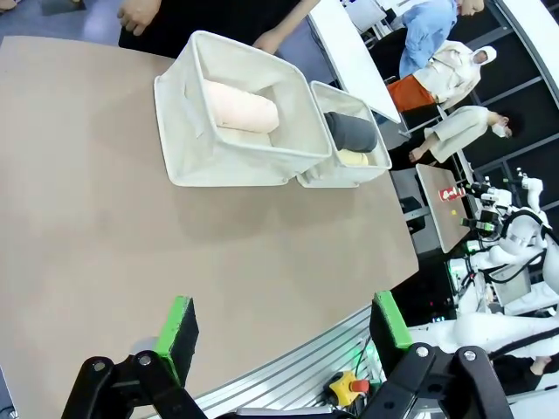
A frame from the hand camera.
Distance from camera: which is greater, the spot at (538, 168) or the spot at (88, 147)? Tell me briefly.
The spot at (538, 168) lies farther out.
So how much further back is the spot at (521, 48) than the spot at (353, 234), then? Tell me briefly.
Roughly 195.9 cm farther from the camera.
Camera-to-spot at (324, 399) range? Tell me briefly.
Around 74.1 cm.
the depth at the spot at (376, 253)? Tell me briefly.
Close to 86.7 cm.
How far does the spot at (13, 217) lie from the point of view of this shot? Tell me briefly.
Looks like 28.9 cm.
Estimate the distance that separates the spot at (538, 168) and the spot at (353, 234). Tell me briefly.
It comes to 373.0 cm.
